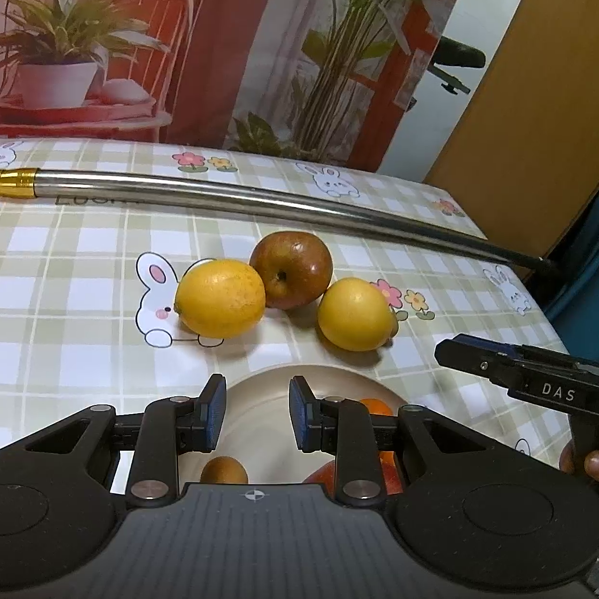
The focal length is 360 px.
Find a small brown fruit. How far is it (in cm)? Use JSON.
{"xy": [223, 471], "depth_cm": 17.3}
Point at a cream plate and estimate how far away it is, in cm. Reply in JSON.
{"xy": [262, 407], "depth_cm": 22.8}
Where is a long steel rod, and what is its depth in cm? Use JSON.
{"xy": [242, 199], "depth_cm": 35.9}
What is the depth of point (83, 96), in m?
0.502
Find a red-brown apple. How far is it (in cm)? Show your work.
Location: (291, 268)
Endpoints: (278, 231), (308, 304)
Apparent span = sqrt((308 - 278)^2 + (304 - 231)^2) = 79 px
Real span: about 6.0 cm
Distance from the camera = focal length * real span / apparent span = 360 * 6.0 / 79 = 27.3 cm
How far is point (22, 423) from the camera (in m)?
0.178
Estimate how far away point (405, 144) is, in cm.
103.0
